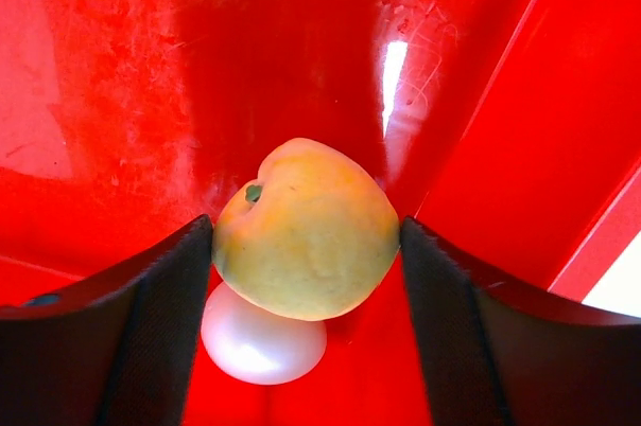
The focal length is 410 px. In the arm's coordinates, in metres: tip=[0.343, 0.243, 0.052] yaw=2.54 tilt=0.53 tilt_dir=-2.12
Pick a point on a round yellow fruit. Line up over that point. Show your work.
Round yellow fruit: pixel (307, 243)
Where the gripper would land: (293, 230)
Error right in the picture ≈ 0.005 m
Error up in the picture ≈ 0.005 m, ignoring height (the point only appears below the landing spot because of the viewpoint)
Picture right, in the arm's axes = (cos(yaw), sin(yaw)) = (cos(2.54), sin(2.54)) = (-0.824, 0.566)
Picture up, in the arm's axes = (-sin(yaw), cos(yaw)) = (-0.566, -0.824)
Move = error right × picture right + error up × picture up = 0.005 × (-0.824, 0.566) + 0.005 × (-0.566, -0.824) = (-0.007, -0.001) m
Goal = tip + move = (0.343, 0.243) + (-0.007, -0.001) = (0.336, 0.242) m
Distance to move = √((-0.007)² + (-0.001)²) = 0.007 m
Lined up to begin with (within 0.02 m)? 0.007 < 0.02, so yes
